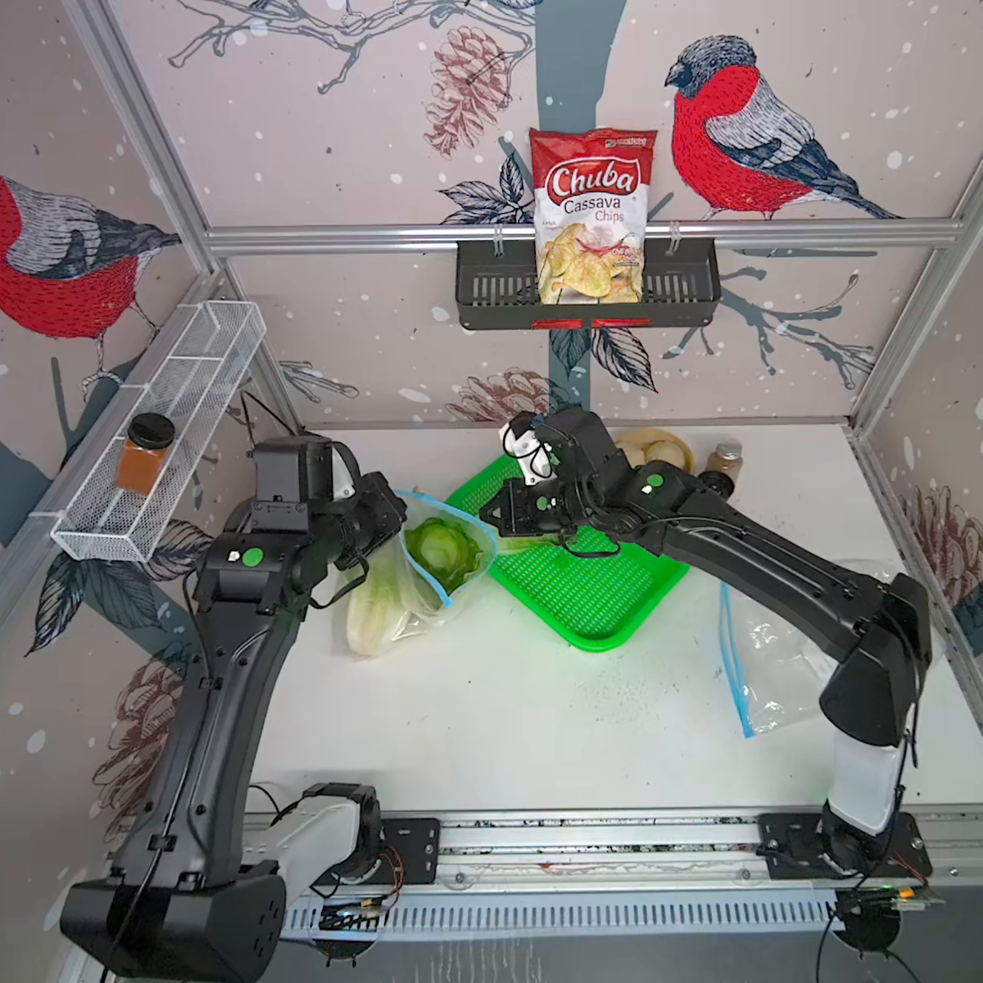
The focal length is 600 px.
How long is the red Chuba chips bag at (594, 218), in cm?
24.5
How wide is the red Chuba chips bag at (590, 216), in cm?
16.8
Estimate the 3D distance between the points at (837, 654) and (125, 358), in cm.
93.2
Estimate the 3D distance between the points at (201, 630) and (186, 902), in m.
0.168
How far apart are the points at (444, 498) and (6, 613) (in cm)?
55.5
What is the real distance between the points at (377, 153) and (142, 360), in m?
0.446
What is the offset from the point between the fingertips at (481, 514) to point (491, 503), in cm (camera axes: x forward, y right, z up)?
-2.3, 1.6, 1.6
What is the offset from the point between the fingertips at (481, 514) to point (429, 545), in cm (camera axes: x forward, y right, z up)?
6.1, -7.8, -4.7
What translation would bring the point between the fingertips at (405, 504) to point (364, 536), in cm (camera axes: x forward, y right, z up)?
-12.1, -1.4, -2.7
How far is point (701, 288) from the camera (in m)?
0.951
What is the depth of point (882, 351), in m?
1.150
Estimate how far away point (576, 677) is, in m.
0.893
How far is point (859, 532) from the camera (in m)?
1.065
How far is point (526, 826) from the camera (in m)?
0.778
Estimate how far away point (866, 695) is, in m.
0.468
